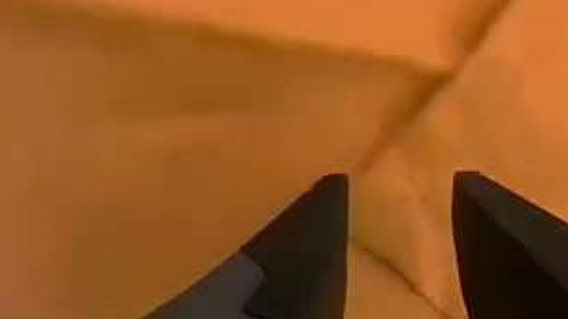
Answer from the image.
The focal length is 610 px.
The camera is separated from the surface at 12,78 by 107 millimetres.
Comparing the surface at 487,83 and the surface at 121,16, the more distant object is the surface at 487,83.
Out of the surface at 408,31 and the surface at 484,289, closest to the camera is the surface at 484,289.
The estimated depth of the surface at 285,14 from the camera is 117 millimetres.
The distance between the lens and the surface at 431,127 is 126 millimetres.
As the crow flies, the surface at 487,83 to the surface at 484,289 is 56 millimetres.
